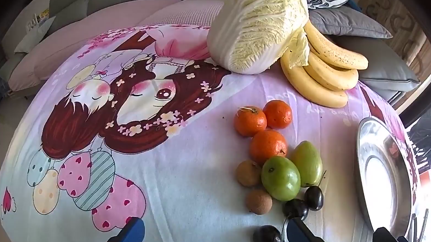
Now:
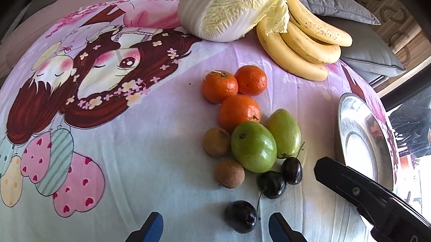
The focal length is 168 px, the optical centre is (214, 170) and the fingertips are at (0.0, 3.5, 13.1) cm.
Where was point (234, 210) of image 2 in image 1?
[262, 233]
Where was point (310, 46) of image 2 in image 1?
[330, 75]
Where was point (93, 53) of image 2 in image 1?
[129, 81]
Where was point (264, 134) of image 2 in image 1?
[290, 167]
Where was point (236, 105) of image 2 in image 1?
[266, 141]
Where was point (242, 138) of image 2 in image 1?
[271, 171]
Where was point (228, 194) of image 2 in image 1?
[257, 219]
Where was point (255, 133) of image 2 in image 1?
[282, 167]
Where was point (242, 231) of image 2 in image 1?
out of view
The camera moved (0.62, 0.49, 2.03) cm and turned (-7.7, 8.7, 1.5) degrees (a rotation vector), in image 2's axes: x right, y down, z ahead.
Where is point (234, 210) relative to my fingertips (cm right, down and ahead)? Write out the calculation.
In image 1: (262, 233)
Lens distortion: small
Corrected for the turn = (262, 233) rotated by (7.7, -8.7, -1.5) degrees = (235, 206)
Disparity in y = 206 − 210 = -4 px, too small to triangulate
Depth ≈ 13.1 cm
Right of the camera = (x − centre x) × depth / focal length = (234 − 214) × 13.1 / 168 = 1.6 cm
Down from the camera = (y − centre y) × depth / focal length = (210 − 170) × 13.1 / 168 = 3.1 cm
Offset = (right, down, depth) − fingertips = (1.6, 3.1, 13.1) − (0.0, 3.5, 13.1) = (1.6, -0.4, 0.0) cm
If I closed now, would that point be between the fingertips? yes
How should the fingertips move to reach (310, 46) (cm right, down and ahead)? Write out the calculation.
In image 1: (330, 75)
Lens distortion: too large to triangulate
Depth ≈ 16.2 cm
Right of the camera ≈ 13.8 cm
Down from the camera ≈ -17.9 cm
Offset = (right, down, depth) − fingertips = (13.8, -17.9, 16.2) − (0.0, 3.5, 13.1) = (13.8, -21.4, 3.1) cm
If I closed now, would that point be between the fingertips? no
